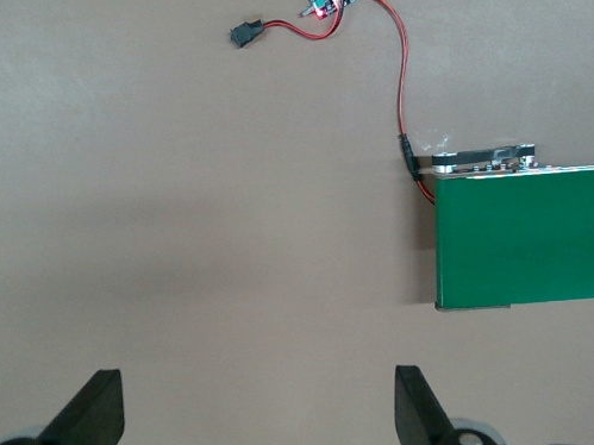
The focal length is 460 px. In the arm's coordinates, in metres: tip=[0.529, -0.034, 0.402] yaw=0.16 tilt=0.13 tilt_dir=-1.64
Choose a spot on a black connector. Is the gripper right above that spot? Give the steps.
Black connector: at (245, 32)
Spot straight below the gripper: (291, 184)
Offset right in the picture ≈ -0.048 m
Offset up in the picture ≈ 0.177 m
Picture right, in the arm's axes = (cos(yaw), sin(yaw)) = (cos(0.16), sin(0.16)) = (0.987, 0.159)
Picture up, in the arm's axes = (-sin(yaw), cos(yaw)) = (-0.159, 0.987)
Move = offset right · picture right + offset up · picture up = -0.048 · (0.987, 0.159) + 0.177 · (-0.159, 0.987) = (-0.076, 0.167) m
Goal = tip + move = (0.529, -0.034) + (-0.076, 0.167) = (0.453, 0.133) m
Length of the move = √((-0.076)² + 0.167²) = 0.183 m
Lined up (within 0.02 m)? 0.183 ≥ 0.02, so no
